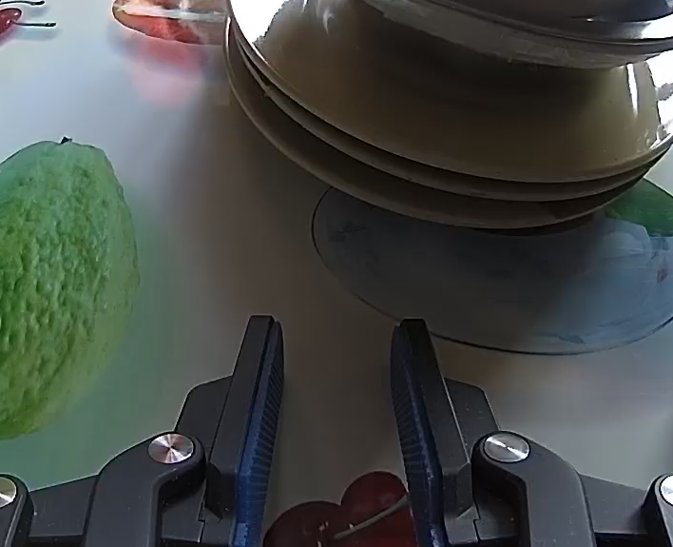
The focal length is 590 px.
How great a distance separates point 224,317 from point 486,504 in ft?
0.26

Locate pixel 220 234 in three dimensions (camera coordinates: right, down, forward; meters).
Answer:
(-0.030, -0.010, 0.148)

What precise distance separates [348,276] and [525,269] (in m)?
0.05

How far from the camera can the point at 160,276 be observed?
0.14 metres

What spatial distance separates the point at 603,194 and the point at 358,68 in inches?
2.78

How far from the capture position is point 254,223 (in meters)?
0.15

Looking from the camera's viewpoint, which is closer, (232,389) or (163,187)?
(232,389)

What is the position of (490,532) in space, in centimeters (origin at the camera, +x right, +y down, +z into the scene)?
(2.0, 3.5, 7.1)

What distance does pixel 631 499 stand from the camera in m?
0.07

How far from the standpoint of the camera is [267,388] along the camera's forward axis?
102 millimetres

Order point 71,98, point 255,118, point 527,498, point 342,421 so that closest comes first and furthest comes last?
point 527,498, point 342,421, point 255,118, point 71,98

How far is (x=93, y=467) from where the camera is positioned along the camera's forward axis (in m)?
0.12

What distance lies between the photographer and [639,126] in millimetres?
132

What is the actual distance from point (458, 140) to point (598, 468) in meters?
0.08

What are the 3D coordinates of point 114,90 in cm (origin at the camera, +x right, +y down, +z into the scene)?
(-7.2, -5.7, 17.2)

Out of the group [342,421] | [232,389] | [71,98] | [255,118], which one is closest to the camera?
[232,389]

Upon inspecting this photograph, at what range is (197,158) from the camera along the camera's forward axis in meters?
0.16

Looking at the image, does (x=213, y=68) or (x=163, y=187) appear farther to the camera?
(x=213, y=68)

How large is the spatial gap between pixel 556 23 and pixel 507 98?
0.081 ft

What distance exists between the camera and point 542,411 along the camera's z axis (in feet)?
0.42

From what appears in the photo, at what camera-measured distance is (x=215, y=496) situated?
0.08 m

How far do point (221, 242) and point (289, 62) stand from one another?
4.8cm

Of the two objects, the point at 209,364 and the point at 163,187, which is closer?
the point at 209,364
